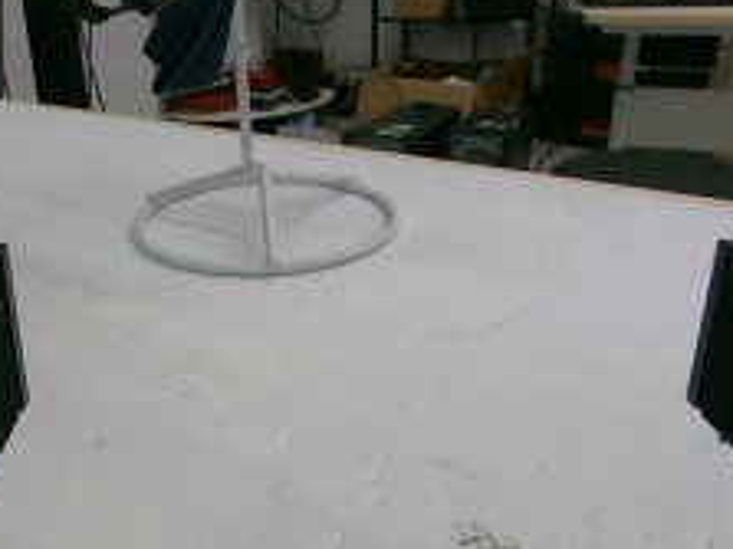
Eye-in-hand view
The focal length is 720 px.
Query: Which of the surface at (379, 281) or the surface at (698, 100) is the shorter distance from the camera? Answer in a sentence.
Result: That would be the surface at (379, 281).
Query: Is the surface at (376, 21) less than 6.7 m from the camera? (yes/no)
Result: Yes.
Query: In three-dimensional space, how far apart are the surface at (698, 100) and the surface at (277, 21)? Tell me briefly.
Result: Around 2.33 m.
Query: Check which of the surface at (435, 113) and the surface at (307, 478) is farther from the camera. Answer in a sentence.
Result: The more distant is the surface at (435, 113).
Query: What's the depth of the surface at (428, 317) in this frame? Answer in a sentence.
Result: The depth is 0.28 m.
Query: Along the viewing direction, how far away is the surface at (277, 21)? Tell me briefly.
Result: Depth: 3.52 m.
